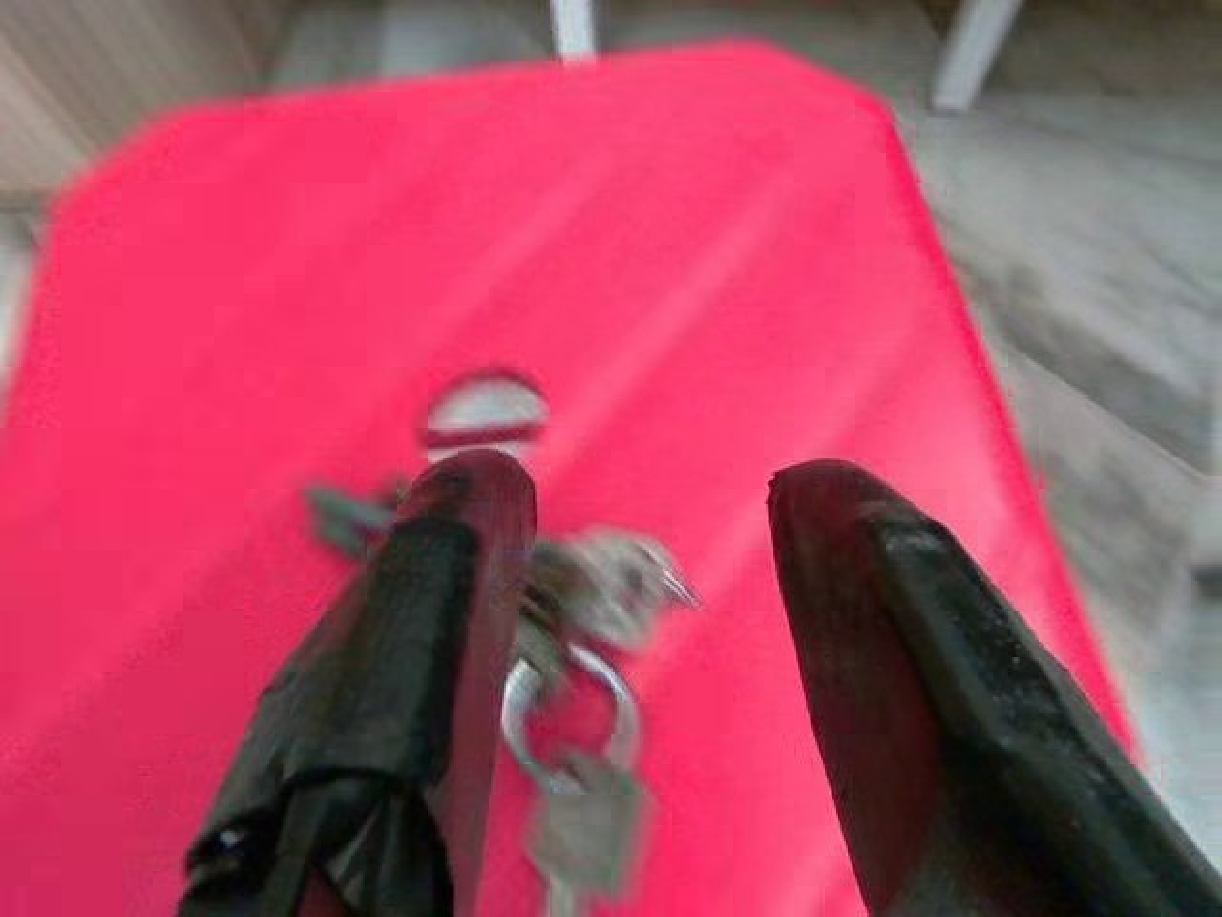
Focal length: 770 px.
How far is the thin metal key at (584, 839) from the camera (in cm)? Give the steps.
Physical span ≈ 2.0 cm
Opposite edges: (531, 825), (634, 853)
Span in the image = √((634 - 531)² + (853 - 825)²) = 107 px
Distance from the camera = focal length · physical span / span in the image = 770 · 2.0 / 107 = 14.4 cm
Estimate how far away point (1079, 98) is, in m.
0.841
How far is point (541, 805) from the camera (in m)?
0.146
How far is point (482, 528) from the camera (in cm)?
7.2
